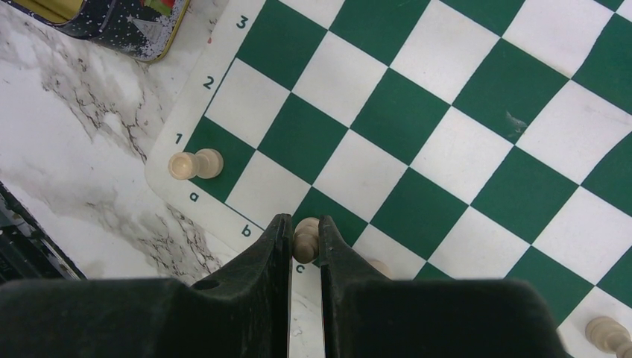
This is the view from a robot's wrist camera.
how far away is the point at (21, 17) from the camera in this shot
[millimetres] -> 195 millimetres from the camera.
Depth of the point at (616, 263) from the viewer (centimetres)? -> I'd estimate 15.9 centimetres.
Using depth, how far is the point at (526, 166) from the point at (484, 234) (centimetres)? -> Around 4.0 centimetres, point to point.
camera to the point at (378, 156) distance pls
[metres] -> It's about 0.171 metres away.
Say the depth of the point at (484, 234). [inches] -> The point at (484, 234) sits about 6.6 inches away.
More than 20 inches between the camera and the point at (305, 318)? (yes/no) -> No.
